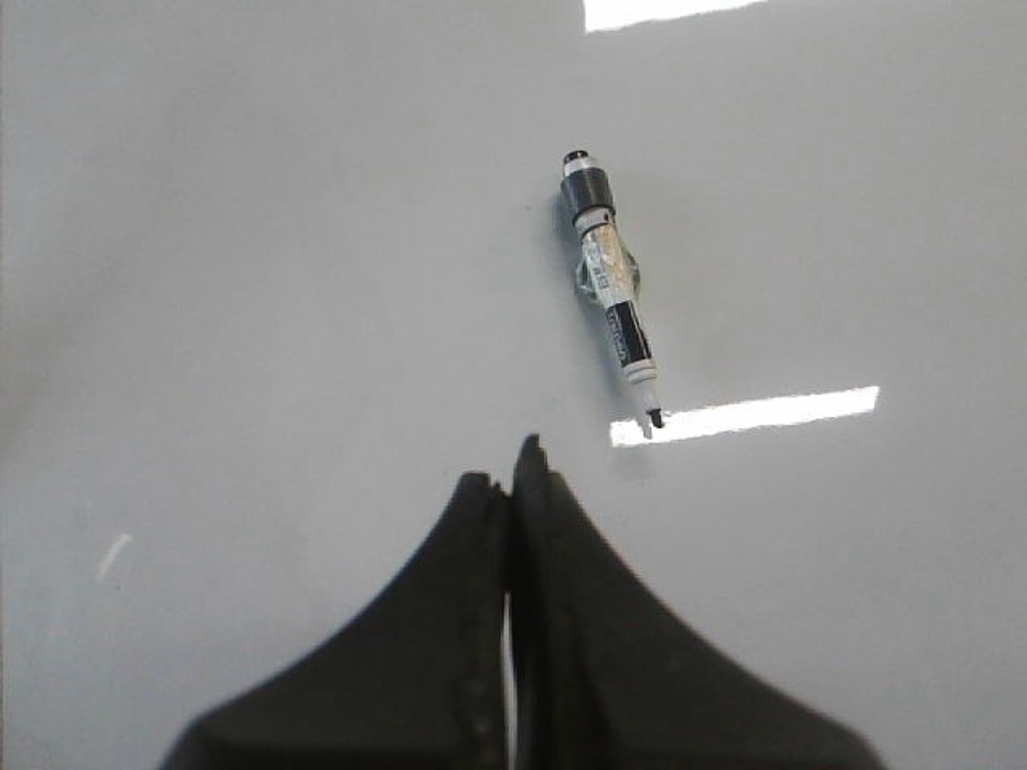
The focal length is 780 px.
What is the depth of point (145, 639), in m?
0.370
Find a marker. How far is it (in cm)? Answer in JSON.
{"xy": [607, 271], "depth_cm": 35.9}
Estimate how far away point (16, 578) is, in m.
0.382
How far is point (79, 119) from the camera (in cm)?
43.4
